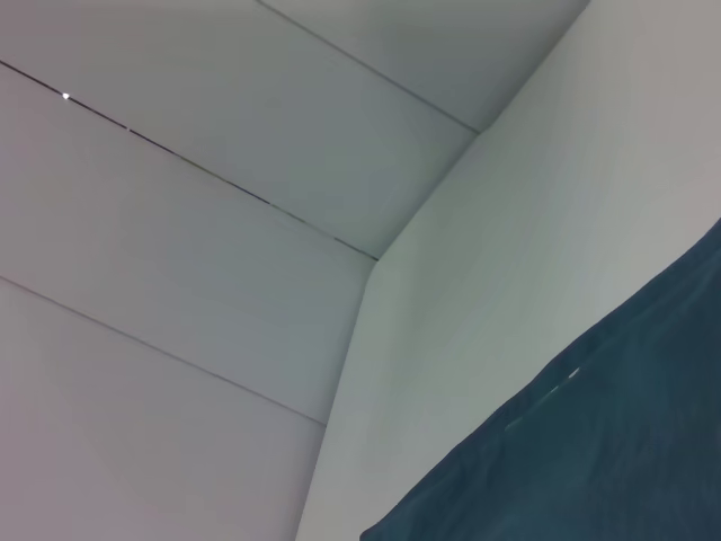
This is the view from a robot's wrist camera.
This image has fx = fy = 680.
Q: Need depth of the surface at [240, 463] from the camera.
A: That's 40.8 inches.
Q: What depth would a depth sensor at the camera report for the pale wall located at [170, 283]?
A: About 44.4 inches from the camera.
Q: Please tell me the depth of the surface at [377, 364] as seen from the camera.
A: Roughly 40.4 inches from the viewpoint.
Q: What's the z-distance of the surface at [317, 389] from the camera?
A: Around 45.8 inches.
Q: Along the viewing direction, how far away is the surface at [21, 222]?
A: I'd estimate 42.1 inches.
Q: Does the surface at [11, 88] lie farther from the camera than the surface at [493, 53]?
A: Yes.
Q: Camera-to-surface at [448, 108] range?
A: About 42.1 inches.
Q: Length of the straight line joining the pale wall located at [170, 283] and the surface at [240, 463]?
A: approx 12.4 inches
